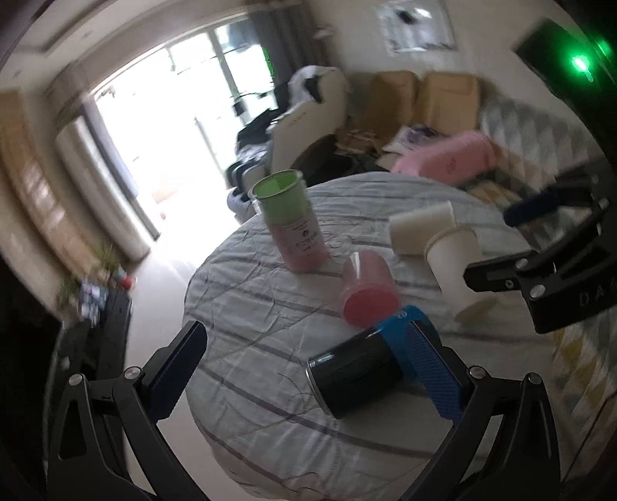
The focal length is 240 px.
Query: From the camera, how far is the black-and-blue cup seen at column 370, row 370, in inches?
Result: around 6.3 in
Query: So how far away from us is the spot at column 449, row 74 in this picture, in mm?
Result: around 928 mm
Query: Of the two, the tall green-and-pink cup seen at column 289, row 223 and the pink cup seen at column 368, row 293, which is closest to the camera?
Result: the pink cup
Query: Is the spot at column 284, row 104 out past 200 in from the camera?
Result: no
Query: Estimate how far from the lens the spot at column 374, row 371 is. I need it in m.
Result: around 0.161 m
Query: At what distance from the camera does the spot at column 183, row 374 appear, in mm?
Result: around 81 mm
